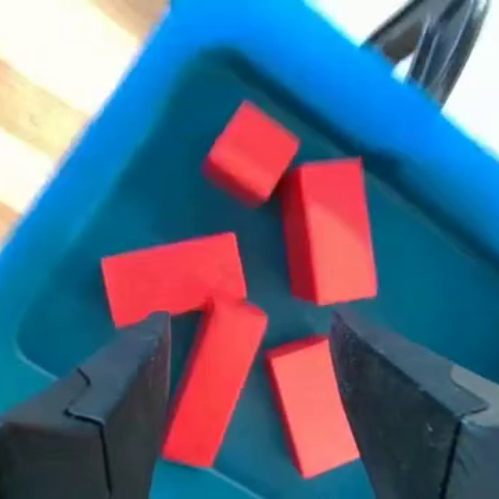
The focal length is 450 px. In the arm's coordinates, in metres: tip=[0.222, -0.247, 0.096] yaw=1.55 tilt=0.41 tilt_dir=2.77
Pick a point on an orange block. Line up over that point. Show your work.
Orange block: at (165, 277)
Spot straight below the gripper: (206, 297)
Gap right in the picture ≈ -0.018 m
Gap up in the picture ≈ 0.010 m
Picture right, in the arm's axes = (cos(yaw), sin(yaw)) = (cos(1.55), sin(1.55)) = (0.021, 1.000)
Picture up, in the arm's axes = (-sin(yaw), cos(yaw)) = (-1.000, 0.021)
Move = gap right * picture right + gap up * picture up = -0.018 * (0.021, 1.000) + 0.010 * (-1.000, 0.021) = (-0.010, -0.018) m
New position = tip + move = (0.222, -0.247) + (-0.010, -0.018) = (0.212, -0.265) m
Distance to move = sqrt((-0.010)^2 + (-0.018)^2) = 0.021 m
Lined up to begin with (within 0.02 m)? 0.021 >= 0.02, so no
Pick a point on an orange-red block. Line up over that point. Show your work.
Orange-red block: at (236, 320)
Spot straight below the gripper: (206, 297)
Gap right in the picture ≈ 0.012 m
Gap up in the picture ≈ -0.009 m
Picture right, in the arm's axes = (cos(yaw), sin(yaw)) = (cos(1.55), sin(1.55)) = (0.021, 1.000)
Picture up, in the arm's axes = (-sin(yaw), cos(yaw)) = (-1.000, 0.021)
Move = gap right * picture right + gap up * picture up = 0.012 * (0.021, 1.000) + (-0.009) * (-1.000, 0.021) = (0.009, 0.012) m
New position = tip + move = (0.222, -0.247) + (0.009, 0.012) = (0.231, -0.235) m
Distance to move = sqrt(0.009^2 + 0.012^2) = 0.015 m
Lined up to begin with (within 0.02 m)? 0.015 < 0.02, so yes
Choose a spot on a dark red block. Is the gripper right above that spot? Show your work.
Dark red block: at (251, 154)
Spot straight below the gripper: (206, 297)
Gap right in the picture ≈ 0.018 m
Gap up in the picture ≈ 0.062 m
Picture right, in the arm's axes = (cos(yaw), sin(yaw)) = (cos(1.55), sin(1.55)) = (0.021, 1.000)
Picture up, in the arm's axes = (-sin(yaw), cos(yaw)) = (-1.000, 0.021)
Move = gap right * picture right + gap up * picture up = 0.018 * (0.021, 1.000) + 0.062 * (-1.000, 0.021) = (-0.062, 0.019) m
New position = tip + move = (0.222, -0.247) + (-0.062, 0.019) = (0.160, -0.228) m
Distance to move = sqrt((-0.062)^2 + 0.019^2) = 0.065 m
Lined up (within 0.02 m)? 0.065 >= 0.02, so no
